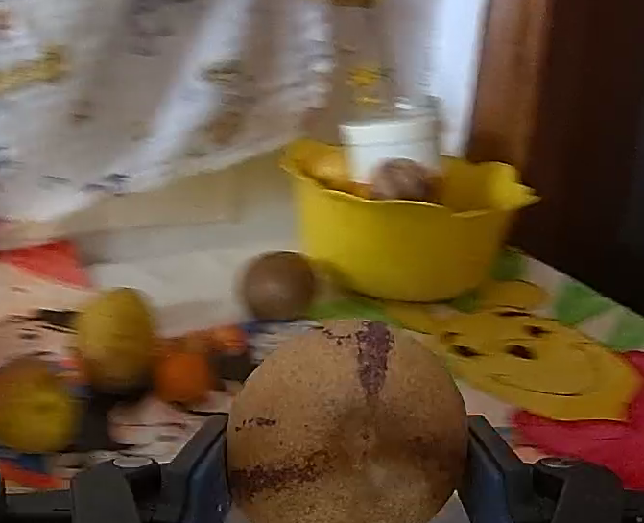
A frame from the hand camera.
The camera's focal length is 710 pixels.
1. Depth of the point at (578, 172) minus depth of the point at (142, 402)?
32.4 cm
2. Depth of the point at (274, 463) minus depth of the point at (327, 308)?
-45.2 cm
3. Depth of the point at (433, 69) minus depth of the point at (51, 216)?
20.5 cm
